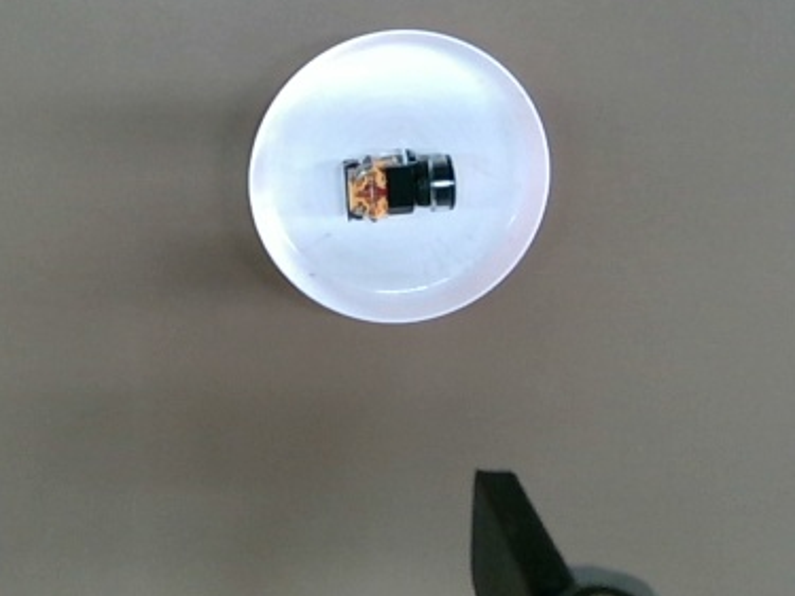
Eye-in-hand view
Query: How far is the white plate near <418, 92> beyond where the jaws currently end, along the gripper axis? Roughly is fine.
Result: 0.35 m
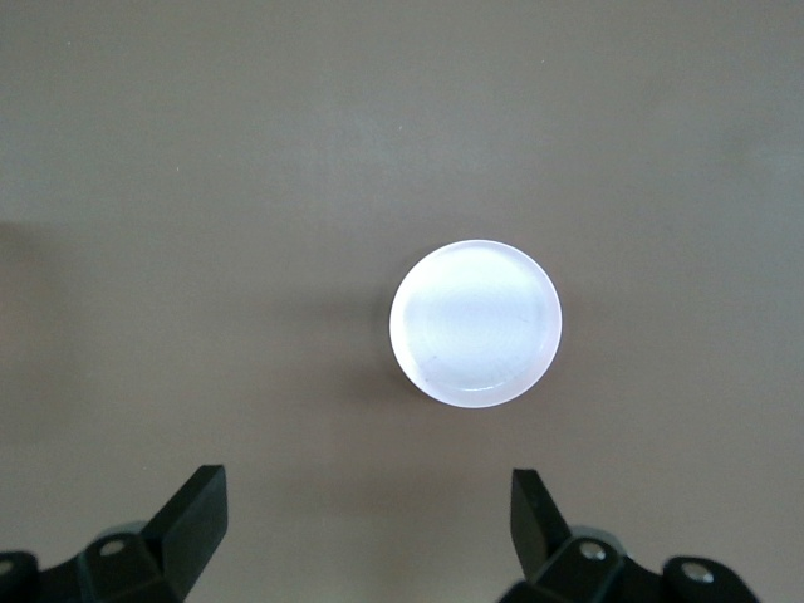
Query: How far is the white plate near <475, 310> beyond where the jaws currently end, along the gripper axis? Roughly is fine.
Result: 0.38 m
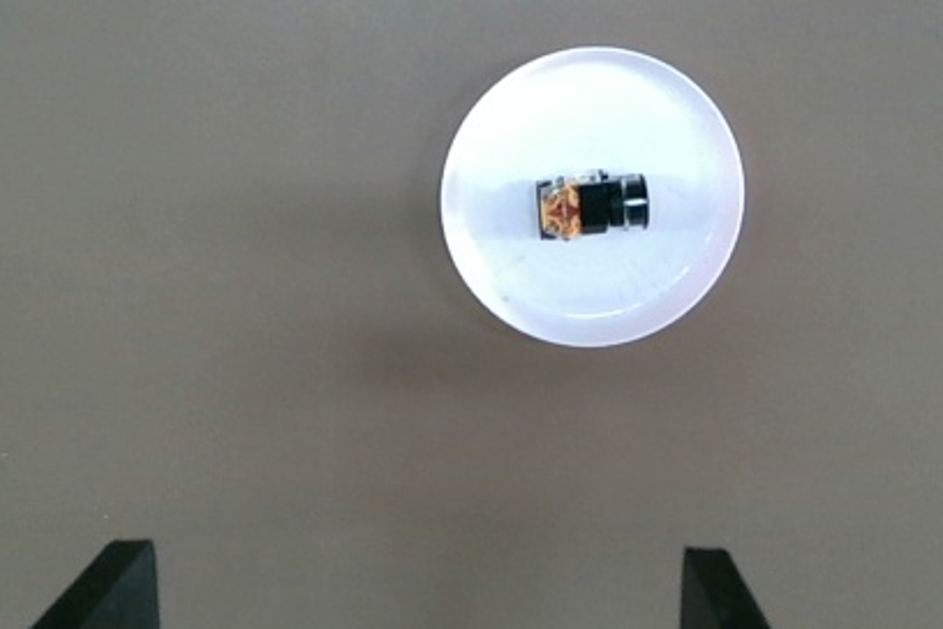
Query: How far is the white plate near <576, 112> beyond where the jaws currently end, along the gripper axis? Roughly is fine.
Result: 0.40 m
